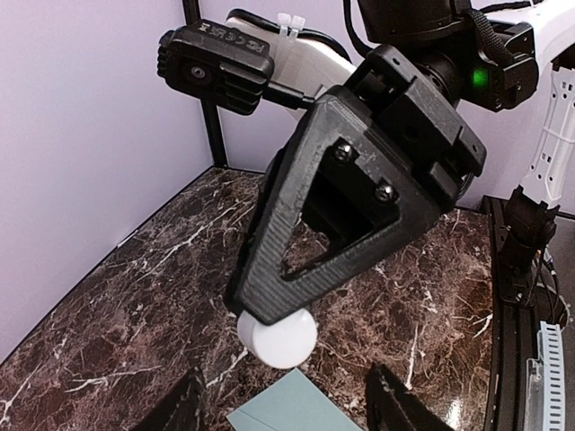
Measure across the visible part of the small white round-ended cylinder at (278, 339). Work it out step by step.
True size ≈ 2.6 cm
Endpoints: (241, 341), (317, 337)
Size in pixels = √((317 - 241)² + (341 - 337)²) = 76 px
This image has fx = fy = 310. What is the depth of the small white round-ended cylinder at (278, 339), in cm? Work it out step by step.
Distance from the camera = focal length × true size / size in pixels = 310 × 2.6 / 76 = 10.6 cm
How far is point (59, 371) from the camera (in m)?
0.360
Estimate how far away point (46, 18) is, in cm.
35.8
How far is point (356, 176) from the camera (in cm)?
10.8
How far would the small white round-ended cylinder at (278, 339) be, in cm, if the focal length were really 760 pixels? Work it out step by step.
Distance from the camera = focal length × true size / size in pixels = 760 × 2.6 / 76 = 26.0 cm
